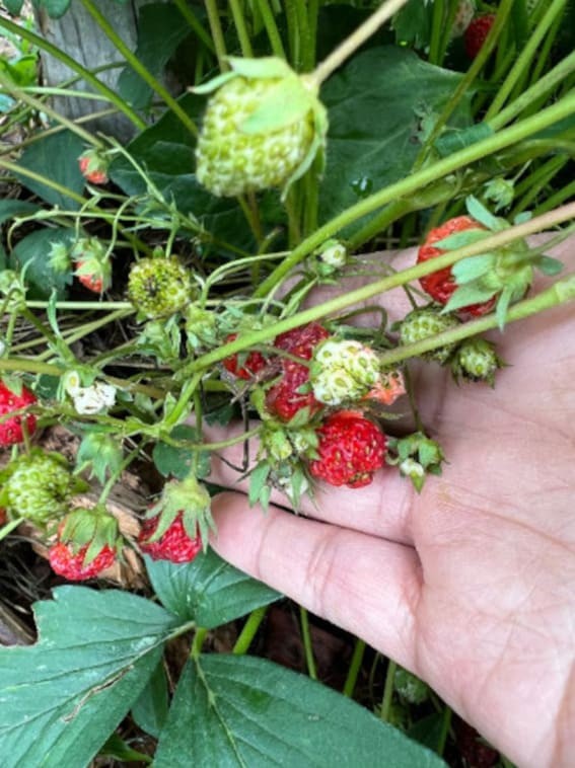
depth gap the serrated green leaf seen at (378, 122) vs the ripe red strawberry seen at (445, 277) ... 63 millimetres
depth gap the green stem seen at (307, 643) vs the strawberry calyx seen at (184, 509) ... 89 millimetres
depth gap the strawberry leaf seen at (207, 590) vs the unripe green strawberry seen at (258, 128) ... 141 millimetres
